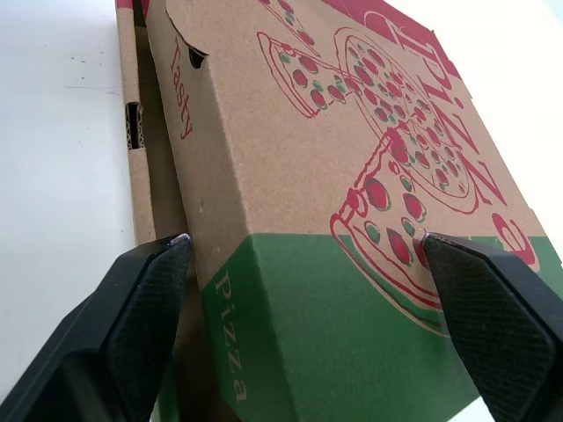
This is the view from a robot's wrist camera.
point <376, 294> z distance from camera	9 cm
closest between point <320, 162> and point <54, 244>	point <320, 162>
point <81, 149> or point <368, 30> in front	point <81, 149>
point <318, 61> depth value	13 cm
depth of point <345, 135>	11 cm
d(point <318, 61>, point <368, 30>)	7 cm
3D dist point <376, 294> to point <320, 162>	4 cm
